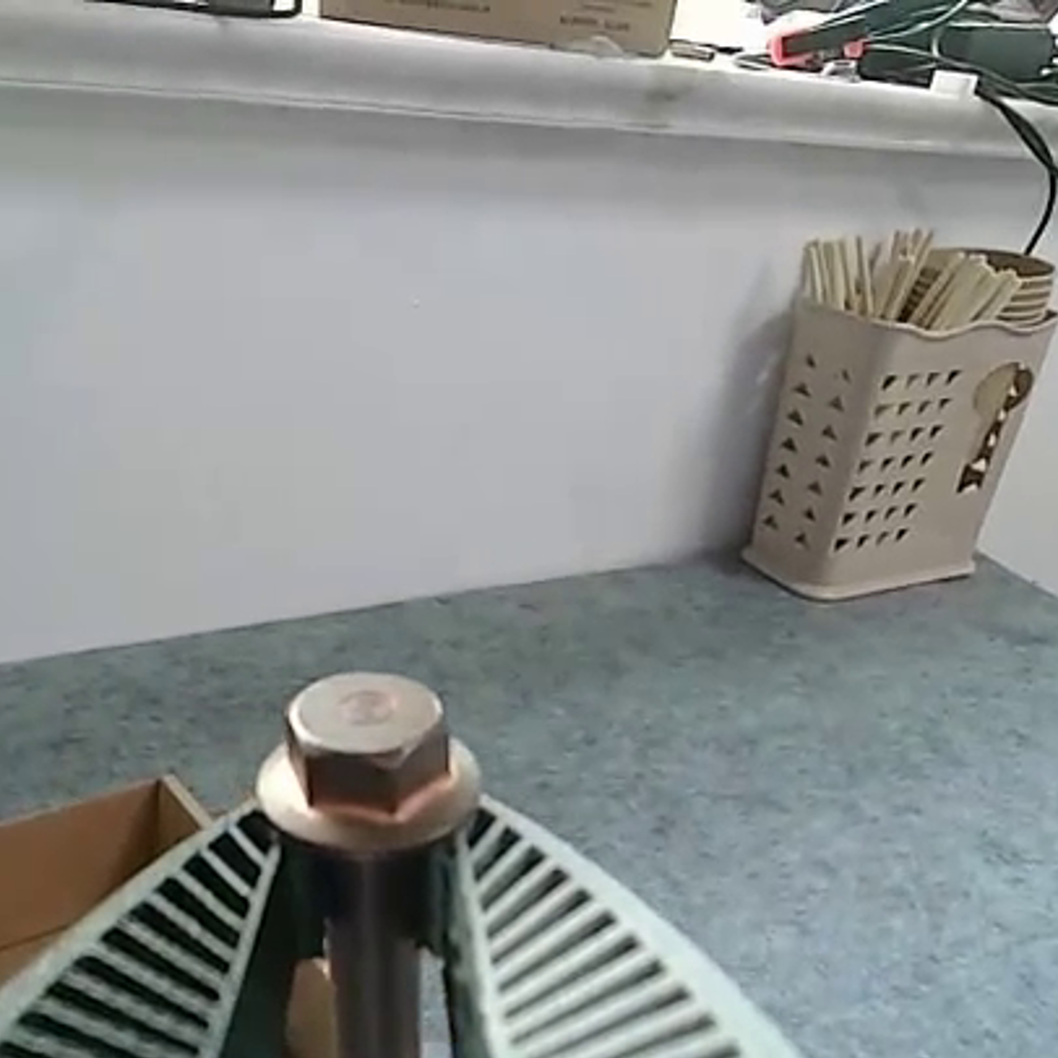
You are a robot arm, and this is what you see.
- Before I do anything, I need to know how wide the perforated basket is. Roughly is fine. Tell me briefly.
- 14cm or so.
